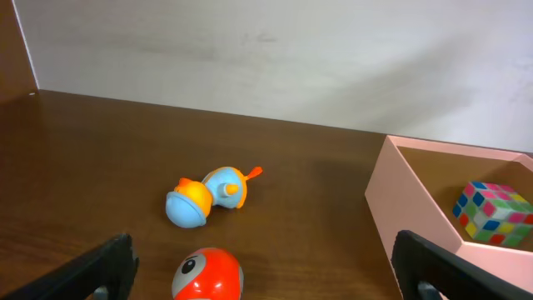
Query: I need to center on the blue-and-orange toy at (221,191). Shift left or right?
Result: From the hand's current position, the blue-and-orange toy at (221,191) is to the left.
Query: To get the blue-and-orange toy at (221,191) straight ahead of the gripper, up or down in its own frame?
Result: To aim directly at the blue-and-orange toy at (221,191), the end effector must shift, in its own frame, down.
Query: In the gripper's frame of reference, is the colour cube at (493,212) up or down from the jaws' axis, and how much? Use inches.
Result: In the gripper's frame, the vertical correction needed to align with the colour cube at (493,212) is 5.3 inches down.
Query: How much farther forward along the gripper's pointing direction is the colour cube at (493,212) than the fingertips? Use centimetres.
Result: Only counting the approach direction, the colour cube at (493,212) is forward of the fingertip plane by 18.7 centimetres.
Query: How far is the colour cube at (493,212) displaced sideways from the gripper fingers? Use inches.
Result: The arm's lateral step to align the jaws with the colour cube at (493,212) is 10.8 inches right.
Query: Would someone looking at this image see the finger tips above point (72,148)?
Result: No.
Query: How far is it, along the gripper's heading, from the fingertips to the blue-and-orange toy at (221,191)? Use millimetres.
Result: The forward distance from the fingertips along the tool axis to the blue-and-orange toy at (221,191) is 203 millimetres.
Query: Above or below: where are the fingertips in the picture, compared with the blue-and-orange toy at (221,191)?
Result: The fingertips appear below the blue-and-orange toy at (221,191) in the picture.
